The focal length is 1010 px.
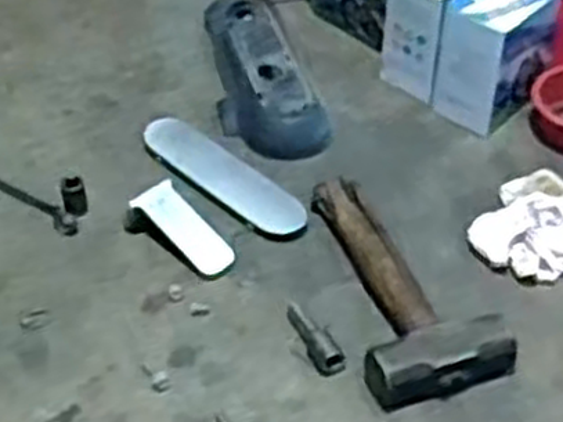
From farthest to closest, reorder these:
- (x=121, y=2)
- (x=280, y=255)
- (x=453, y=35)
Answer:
1. (x=121, y=2)
2. (x=453, y=35)
3. (x=280, y=255)

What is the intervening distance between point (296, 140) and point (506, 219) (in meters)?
0.246

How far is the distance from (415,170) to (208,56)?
0.321 m

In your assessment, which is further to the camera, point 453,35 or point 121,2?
point 121,2

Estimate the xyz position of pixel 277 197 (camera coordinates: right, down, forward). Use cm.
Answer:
(-0.4, -1.4, 105.0)

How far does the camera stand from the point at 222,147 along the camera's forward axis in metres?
1.111

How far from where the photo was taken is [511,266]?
0.975 m

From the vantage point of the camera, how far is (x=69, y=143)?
1129 millimetres

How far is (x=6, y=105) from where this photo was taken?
46.33 inches

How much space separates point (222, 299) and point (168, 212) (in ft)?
0.351

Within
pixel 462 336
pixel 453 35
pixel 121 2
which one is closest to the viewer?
pixel 462 336

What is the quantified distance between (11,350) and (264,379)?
0.229 meters

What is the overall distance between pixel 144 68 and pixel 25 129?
0.173m

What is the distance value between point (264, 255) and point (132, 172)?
0.194 meters

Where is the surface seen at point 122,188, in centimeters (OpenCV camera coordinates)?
(-16.9, -2.4, 107.7)

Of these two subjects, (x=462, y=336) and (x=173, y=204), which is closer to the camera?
(x=462, y=336)

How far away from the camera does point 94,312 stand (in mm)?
944

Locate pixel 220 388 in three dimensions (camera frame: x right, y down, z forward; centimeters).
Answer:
(-5.2, 15.3, 87.6)

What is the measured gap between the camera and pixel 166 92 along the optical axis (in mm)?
1199

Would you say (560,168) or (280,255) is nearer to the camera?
(280,255)

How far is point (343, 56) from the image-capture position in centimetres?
132.2

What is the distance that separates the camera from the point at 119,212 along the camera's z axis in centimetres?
105.2

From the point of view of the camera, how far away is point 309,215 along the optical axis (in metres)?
1.029
